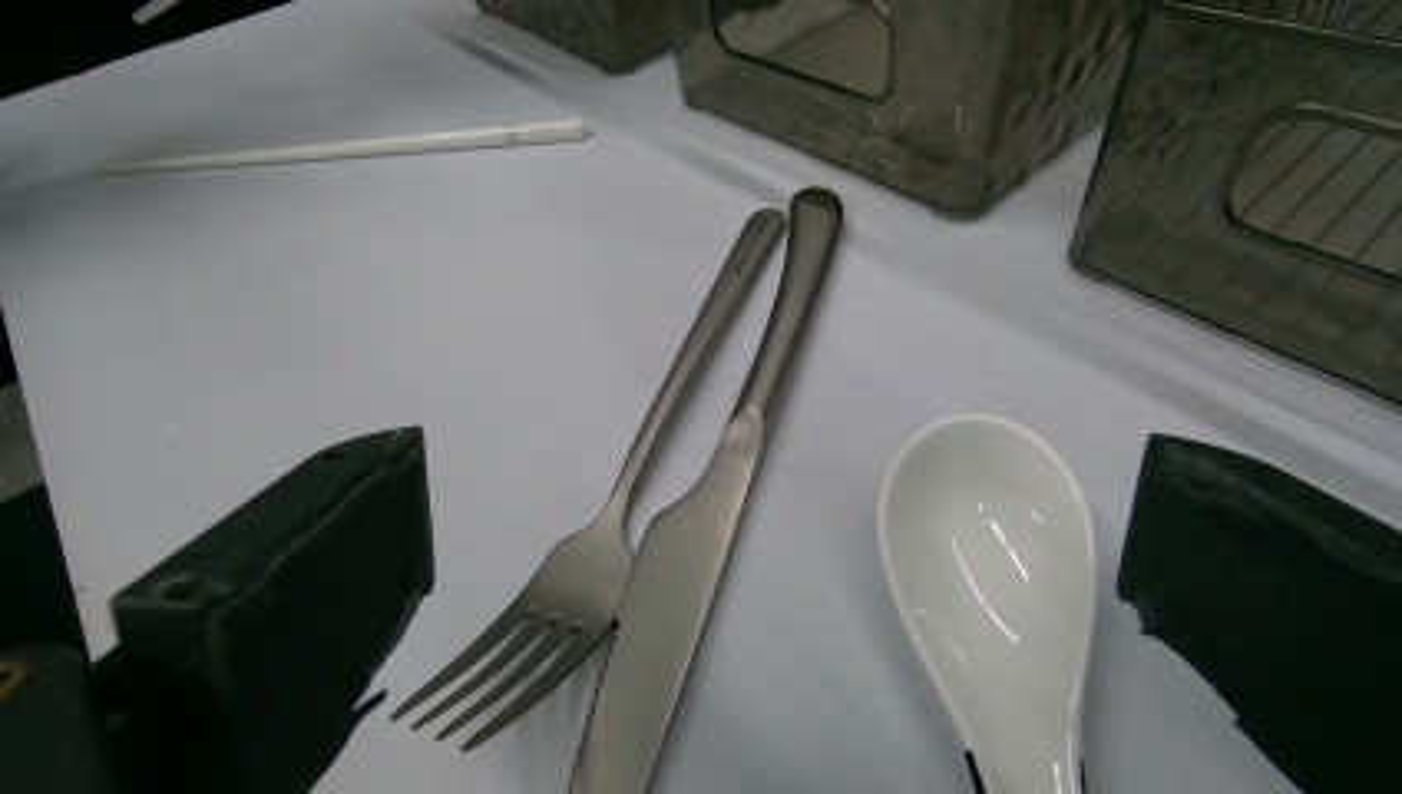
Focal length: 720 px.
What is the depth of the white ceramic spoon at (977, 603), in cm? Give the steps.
Physical size ~ 3.7 cm
Opposite edges: (897, 603), (1096, 603)
Apparent size = 1096 - 897 = 199 px
Distance = focal length * physical size / apparent size = 720 * 3.7 / 199 = 13.4 cm
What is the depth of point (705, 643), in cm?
15.1
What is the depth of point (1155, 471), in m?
0.08
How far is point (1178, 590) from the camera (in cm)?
7.8
